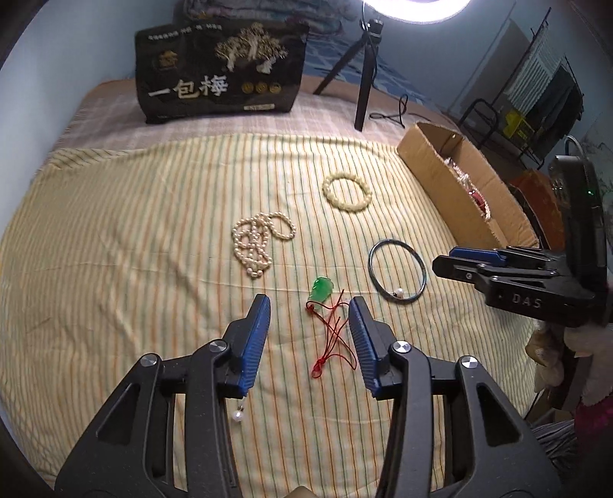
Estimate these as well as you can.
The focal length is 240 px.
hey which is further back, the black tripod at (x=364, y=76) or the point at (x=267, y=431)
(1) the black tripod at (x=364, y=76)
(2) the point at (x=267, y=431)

(1) the black tripod at (x=364, y=76)

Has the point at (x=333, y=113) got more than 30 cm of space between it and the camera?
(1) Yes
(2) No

(1) Yes

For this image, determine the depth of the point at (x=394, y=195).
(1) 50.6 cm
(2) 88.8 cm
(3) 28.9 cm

(3) 28.9 cm

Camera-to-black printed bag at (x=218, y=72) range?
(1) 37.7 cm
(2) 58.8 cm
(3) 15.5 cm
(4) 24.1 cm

(4) 24.1 cm

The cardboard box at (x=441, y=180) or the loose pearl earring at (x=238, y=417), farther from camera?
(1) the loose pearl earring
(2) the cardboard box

(2) the cardboard box

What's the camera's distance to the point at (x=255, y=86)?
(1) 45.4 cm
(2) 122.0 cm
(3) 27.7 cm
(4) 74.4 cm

(3) 27.7 cm

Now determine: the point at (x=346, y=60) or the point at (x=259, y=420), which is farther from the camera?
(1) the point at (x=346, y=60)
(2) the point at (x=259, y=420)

(1) the point at (x=346, y=60)

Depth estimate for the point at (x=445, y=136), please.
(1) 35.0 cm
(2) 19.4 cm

(1) 35.0 cm

